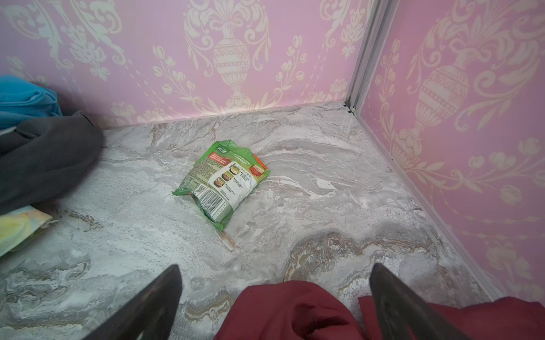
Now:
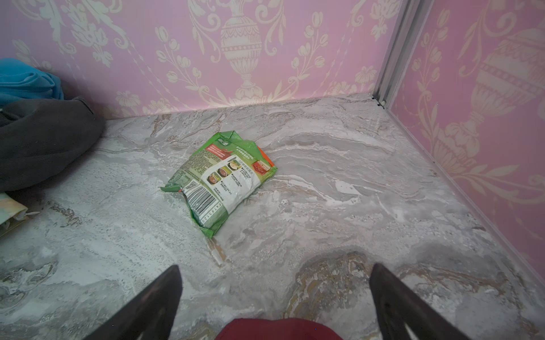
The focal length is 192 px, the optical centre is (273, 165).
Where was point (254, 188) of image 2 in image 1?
[252, 188]
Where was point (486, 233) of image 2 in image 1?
[422, 212]
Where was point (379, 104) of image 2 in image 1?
[350, 110]
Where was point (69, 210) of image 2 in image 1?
[88, 216]
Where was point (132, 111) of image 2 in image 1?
[127, 120]
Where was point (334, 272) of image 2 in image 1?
[318, 248]
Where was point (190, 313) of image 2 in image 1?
[213, 287]
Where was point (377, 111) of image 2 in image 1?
[348, 118]
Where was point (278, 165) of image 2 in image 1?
[270, 168]
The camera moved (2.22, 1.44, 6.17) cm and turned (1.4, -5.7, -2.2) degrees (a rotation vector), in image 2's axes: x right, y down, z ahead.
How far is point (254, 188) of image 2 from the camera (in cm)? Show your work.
Same point in image 1: (252, 188)
Lens distortion: small
With the camera's turn undone = (252, 188) rotated by (-1.4, 5.7, 2.2) degrees = (270, 192)
Parallax in x = 270 − 254 = 16 px
Pixels from centre = 270 − 273 = -3 px
Depth = (focal length × move right − pixels from centre × move ahead) / parallax = (192 × 2.22 − (-3) × 6.17) / 16 = (426.24 − (-18.51)) / 16 = 444.75 / 16 = 27.8 cm
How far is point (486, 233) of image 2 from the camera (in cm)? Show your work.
Same point in image 1: (422, 212)
Lens distortion: small
With the camera's turn undone = (422, 212) rotated by (-1.4, 5.7, 2.2) degrees = (454, 228)
Parallax in x = 454 − 486 = -32 px
Pixels from centre = 454 − 273 = 181 px
Depth = (focal length × move right − pixels from centre × move ahead) / parallax = (192 × 2.22 − 181 × 6.17) / (-32) = (426.24 − 1116.77) / (-32) = -690.53 / (-32) = 21.6 cm
